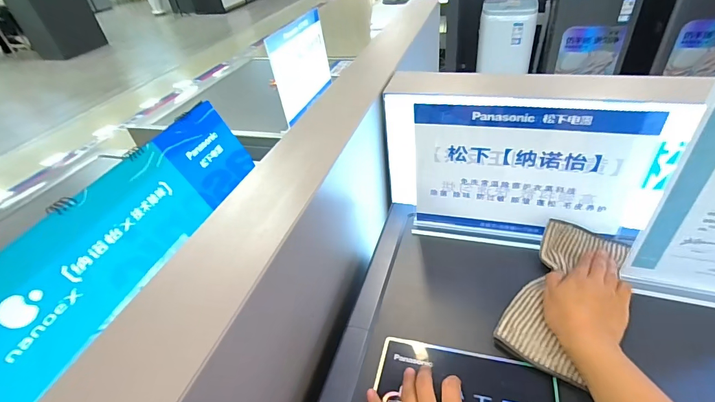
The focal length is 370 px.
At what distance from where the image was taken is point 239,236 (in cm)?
38.7

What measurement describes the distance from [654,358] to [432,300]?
32.6cm

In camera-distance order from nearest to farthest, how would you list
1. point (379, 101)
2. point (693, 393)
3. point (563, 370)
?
point (563, 370) → point (693, 393) → point (379, 101)

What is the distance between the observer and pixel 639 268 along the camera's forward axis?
46.3 centimetres

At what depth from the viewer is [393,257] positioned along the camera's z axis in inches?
22.34

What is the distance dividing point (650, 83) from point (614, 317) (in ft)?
1.381

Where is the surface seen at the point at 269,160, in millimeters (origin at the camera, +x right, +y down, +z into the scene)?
(-120, -57, 517)

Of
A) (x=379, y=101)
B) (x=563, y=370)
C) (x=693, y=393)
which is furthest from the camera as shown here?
(x=379, y=101)

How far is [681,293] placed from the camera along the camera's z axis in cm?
46.7

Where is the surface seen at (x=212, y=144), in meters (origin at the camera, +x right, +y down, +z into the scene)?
(-0.275, -0.108, 0.717)

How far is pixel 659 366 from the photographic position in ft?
1.597

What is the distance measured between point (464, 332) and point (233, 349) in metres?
0.270

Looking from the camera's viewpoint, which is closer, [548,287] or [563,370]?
[563,370]

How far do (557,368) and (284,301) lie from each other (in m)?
0.309

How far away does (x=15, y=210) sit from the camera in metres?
0.949

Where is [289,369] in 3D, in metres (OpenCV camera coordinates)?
(-0.078, 0.196, 0.432)

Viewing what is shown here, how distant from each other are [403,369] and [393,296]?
0.107m

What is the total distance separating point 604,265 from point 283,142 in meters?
0.481

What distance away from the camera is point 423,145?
1.691 ft

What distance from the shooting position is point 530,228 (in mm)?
549

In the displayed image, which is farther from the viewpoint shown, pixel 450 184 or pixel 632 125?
pixel 450 184

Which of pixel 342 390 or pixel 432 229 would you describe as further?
pixel 432 229

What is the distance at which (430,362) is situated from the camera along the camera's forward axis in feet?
1.405
